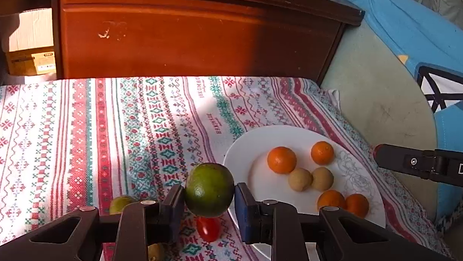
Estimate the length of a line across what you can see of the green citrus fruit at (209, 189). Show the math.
Real span ≈ 3.0 cm
Edges: (209, 163), (209, 217)
Span in pixels = 217 − 163 = 54 px
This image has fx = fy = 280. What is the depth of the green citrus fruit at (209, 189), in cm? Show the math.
Distance = focal length × real span ÷ span in pixels = 280 × 3.0 ÷ 54 = 15.6 cm
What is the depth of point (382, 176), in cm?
33.0
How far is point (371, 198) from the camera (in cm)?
29.3
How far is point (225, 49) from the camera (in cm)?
40.1
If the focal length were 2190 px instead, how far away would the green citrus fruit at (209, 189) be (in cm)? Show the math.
Distance = focal length × real span ÷ span in pixels = 2190 × 3.0 ÷ 54 = 121.7 cm
